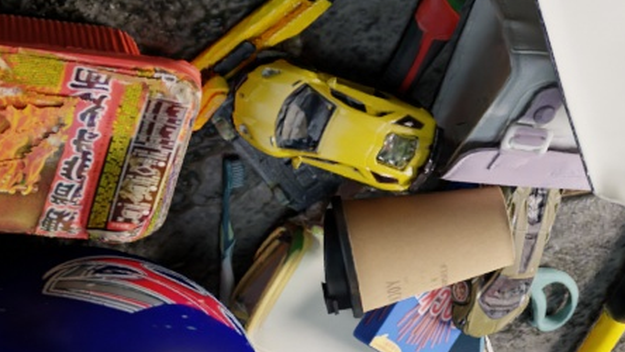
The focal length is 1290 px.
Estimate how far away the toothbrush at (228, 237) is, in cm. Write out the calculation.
Edges: (233, 156), (225, 301)
True span parallel to the image plane ≈ 11.5 cm
Span in pixels = √((233 − 225)² + (301 − 156)²) = 145 px
Distance = focal length × true span ÷ span in pixels = 1290 × 11.5 ÷ 145 = 102.3 cm
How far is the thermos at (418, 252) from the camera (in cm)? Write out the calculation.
Edges: (324, 260), (513, 242)
True span parallel to the image plane ≈ 14.1 cm
Span in pixels = √((513 − 324)² + (260 − 242)²) = 190 px
Distance = focal length × true span ÷ span in pixels = 1290 × 14.1 ÷ 190 = 95.7 cm
